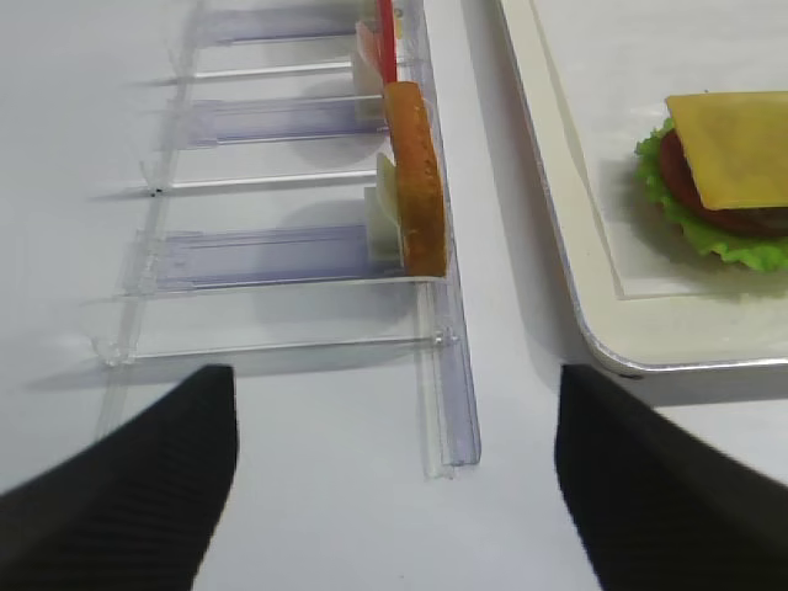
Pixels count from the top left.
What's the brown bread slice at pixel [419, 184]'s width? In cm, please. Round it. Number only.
2
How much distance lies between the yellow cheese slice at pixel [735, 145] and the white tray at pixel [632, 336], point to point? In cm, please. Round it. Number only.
11
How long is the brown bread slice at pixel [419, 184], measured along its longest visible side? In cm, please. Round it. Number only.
9
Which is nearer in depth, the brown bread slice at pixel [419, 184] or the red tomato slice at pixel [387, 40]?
brown bread slice
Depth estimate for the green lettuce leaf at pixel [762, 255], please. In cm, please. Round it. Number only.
30
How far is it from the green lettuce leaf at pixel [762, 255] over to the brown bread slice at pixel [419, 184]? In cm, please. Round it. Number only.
18
